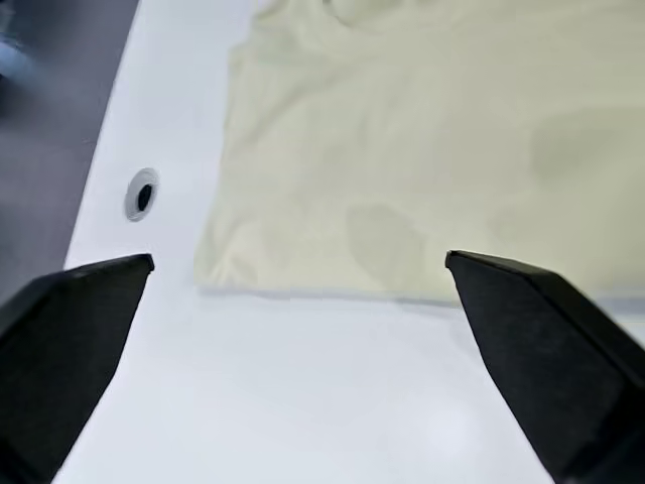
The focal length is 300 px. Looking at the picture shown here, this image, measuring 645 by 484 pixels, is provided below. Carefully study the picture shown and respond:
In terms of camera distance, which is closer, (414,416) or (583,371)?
(583,371)

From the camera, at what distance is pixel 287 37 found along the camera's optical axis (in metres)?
0.284

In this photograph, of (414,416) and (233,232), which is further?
(233,232)

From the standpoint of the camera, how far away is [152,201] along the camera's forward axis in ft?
1.173

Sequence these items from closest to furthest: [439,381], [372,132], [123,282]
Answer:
1. [123,282]
2. [439,381]
3. [372,132]

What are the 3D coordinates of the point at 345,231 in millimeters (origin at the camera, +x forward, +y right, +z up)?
(208, 16, 18)

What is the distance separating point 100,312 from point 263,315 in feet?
0.515

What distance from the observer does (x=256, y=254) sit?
0.808ft

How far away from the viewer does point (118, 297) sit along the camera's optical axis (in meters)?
0.084

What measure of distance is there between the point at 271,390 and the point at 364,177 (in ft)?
0.527

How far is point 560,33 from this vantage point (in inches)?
6.38

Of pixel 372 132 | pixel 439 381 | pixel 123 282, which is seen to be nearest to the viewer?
pixel 123 282

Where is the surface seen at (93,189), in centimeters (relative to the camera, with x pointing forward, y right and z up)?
(45.8, -34.3, 10.2)

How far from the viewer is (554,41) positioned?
6.42 inches

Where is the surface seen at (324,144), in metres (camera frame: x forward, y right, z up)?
(0.233, 0.001, 0.086)

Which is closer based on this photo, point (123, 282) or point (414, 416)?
point (123, 282)

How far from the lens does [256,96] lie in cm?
29.0

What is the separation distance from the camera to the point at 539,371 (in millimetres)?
62

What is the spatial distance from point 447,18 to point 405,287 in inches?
7.08

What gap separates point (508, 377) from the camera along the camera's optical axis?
7.1cm

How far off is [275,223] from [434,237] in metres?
0.123

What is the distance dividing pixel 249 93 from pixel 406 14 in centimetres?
15.4
